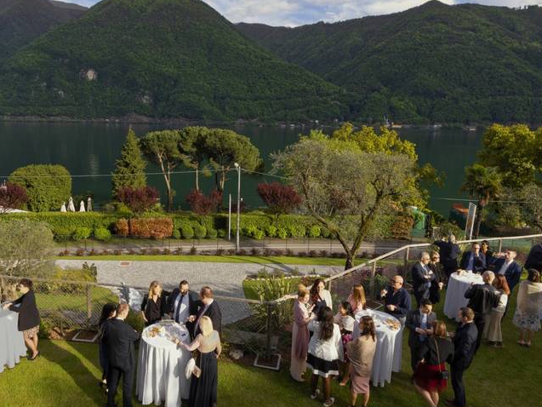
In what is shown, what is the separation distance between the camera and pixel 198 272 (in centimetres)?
1735

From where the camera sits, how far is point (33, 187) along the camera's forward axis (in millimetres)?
30601

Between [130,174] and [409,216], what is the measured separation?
23832mm

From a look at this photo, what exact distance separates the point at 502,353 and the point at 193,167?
117ft

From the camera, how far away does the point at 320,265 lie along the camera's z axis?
20.5 m

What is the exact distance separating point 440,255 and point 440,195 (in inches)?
1911

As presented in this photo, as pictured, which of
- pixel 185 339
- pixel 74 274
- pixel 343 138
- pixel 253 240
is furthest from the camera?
pixel 343 138

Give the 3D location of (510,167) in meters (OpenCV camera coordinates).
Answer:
(18.84, -2.98, 34.15)

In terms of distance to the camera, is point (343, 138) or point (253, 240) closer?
point (253, 240)

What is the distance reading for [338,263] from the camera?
21.2 m

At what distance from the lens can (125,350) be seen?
5291 millimetres

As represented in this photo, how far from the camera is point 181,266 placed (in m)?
18.1

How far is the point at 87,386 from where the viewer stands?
6.33 m

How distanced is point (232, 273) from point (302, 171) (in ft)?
19.4

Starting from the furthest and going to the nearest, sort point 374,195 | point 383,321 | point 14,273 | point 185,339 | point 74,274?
point 374,195, point 74,274, point 14,273, point 383,321, point 185,339

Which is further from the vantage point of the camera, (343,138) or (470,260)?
(343,138)

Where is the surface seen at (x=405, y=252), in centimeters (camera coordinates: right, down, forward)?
(364, 133, 1159)

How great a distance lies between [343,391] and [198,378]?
2.67 meters

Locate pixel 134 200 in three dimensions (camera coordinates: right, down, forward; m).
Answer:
(-9.19, -0.19, 25.24)

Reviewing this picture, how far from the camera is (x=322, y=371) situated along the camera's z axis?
634 cm

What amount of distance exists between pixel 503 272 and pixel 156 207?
24285 millimetres

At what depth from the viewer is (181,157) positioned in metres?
39.8

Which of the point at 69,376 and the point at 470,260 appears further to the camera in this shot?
the point at 470,260
